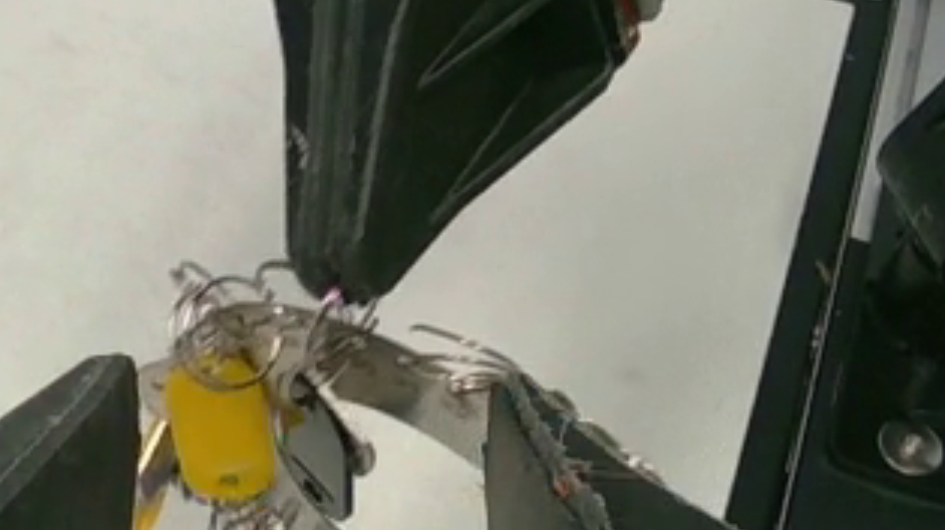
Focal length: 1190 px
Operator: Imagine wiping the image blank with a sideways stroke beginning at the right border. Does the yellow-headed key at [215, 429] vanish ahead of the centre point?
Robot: no
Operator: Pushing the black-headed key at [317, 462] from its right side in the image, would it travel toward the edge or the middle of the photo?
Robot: the edge
